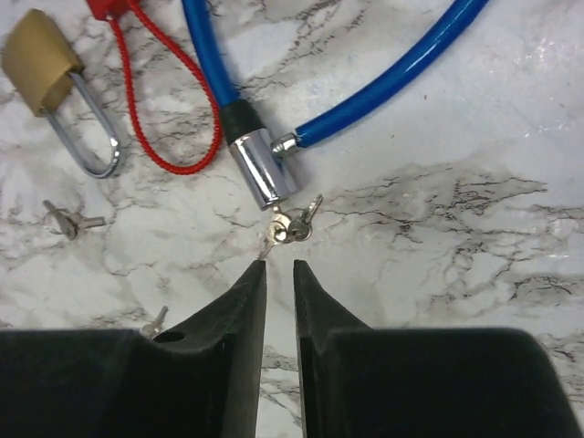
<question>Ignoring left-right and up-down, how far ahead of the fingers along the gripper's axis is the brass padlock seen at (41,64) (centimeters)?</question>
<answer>15.6 centimeters</answer>
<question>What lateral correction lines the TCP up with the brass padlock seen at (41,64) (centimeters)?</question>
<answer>Left by 16.4 centimeters</answer>
